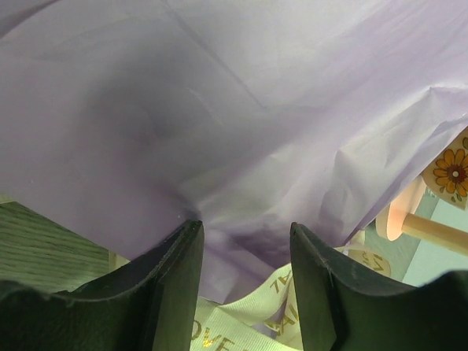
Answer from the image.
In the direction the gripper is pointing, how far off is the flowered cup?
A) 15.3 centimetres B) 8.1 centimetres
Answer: A
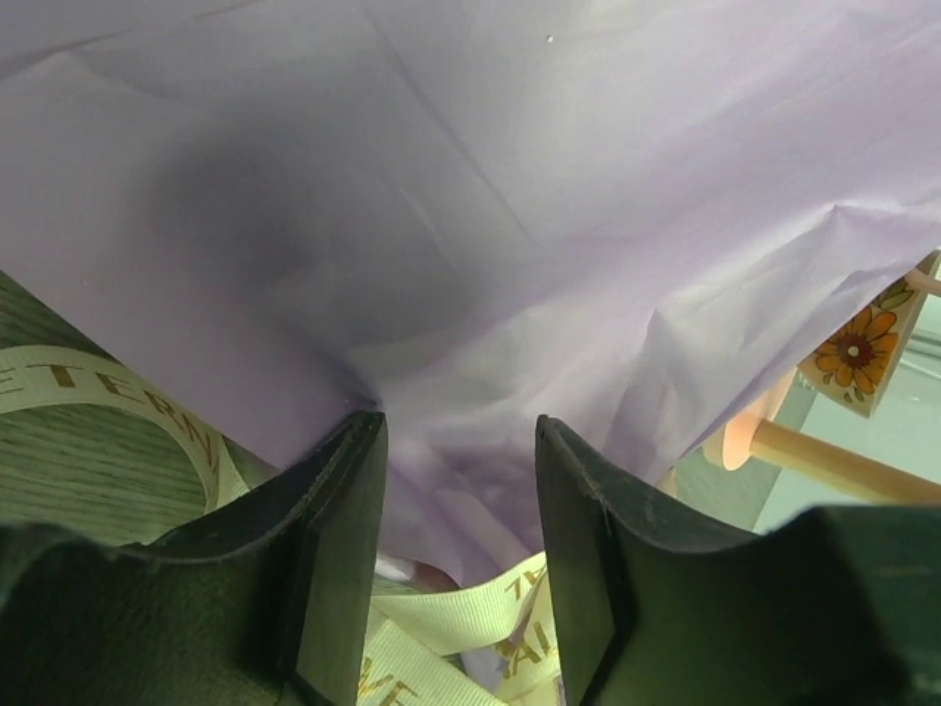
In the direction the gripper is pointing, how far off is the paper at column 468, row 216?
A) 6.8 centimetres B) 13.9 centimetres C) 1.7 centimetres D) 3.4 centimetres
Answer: D
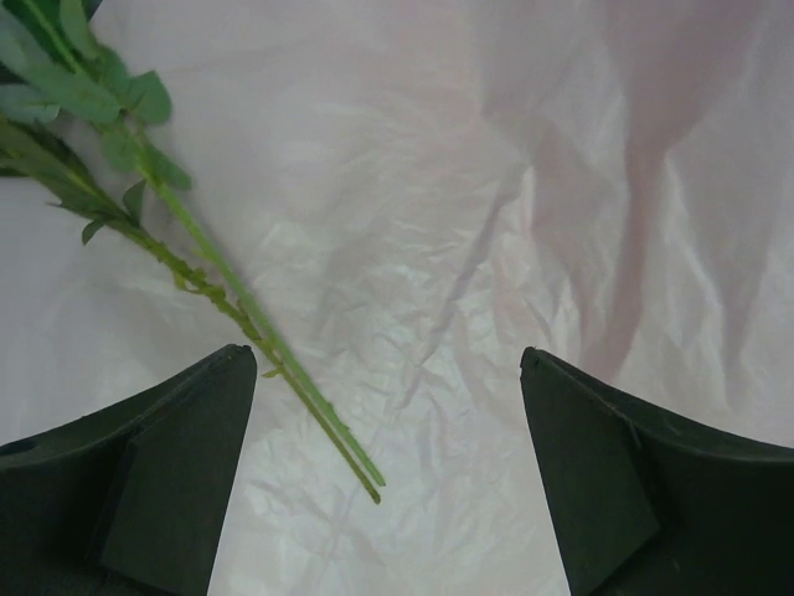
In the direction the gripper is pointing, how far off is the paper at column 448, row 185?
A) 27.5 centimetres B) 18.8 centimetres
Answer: B
